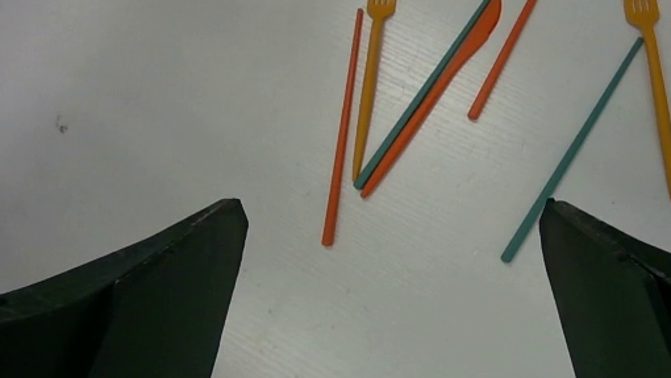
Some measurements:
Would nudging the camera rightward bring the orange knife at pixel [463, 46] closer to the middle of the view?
yes
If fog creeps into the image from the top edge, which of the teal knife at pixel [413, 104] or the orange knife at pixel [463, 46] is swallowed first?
the orange knife
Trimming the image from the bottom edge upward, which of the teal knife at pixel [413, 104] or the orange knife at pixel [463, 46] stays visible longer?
the orange knife
